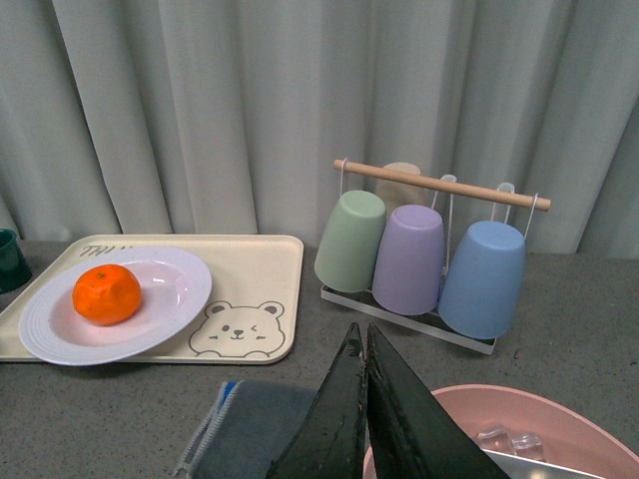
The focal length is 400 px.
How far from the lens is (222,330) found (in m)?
0.49

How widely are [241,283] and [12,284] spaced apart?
1.095 feet

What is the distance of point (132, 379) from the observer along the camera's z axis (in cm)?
43.4

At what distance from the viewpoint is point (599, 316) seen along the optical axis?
0.52 meters

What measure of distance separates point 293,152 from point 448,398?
40.4 centimetres

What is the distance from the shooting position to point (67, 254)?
2.092 ft

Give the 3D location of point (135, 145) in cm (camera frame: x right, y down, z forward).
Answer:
(-26.9, -14.5, 57.6)

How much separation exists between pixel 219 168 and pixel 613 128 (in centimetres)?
55.3

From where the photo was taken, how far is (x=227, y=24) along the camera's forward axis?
1.617ft

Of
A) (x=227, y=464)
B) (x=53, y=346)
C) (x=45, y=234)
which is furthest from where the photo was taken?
(x=45, y=234)

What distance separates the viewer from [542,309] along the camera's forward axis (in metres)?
0.53

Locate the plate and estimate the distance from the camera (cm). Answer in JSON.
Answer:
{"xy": [170, 300], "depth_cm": 54.0}

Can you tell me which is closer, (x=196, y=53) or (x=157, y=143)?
(x=196, y=53)

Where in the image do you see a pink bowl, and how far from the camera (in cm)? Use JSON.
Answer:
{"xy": [509, 434], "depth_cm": 30.0}

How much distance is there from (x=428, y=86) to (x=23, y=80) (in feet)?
1.77

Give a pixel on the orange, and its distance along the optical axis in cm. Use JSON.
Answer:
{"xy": [106, 293], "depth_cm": 46.9}

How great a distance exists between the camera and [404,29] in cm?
50.5

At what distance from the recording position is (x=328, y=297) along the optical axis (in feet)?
1.78

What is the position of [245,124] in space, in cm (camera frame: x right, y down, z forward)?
(-10.9, -17.5, 57.8)
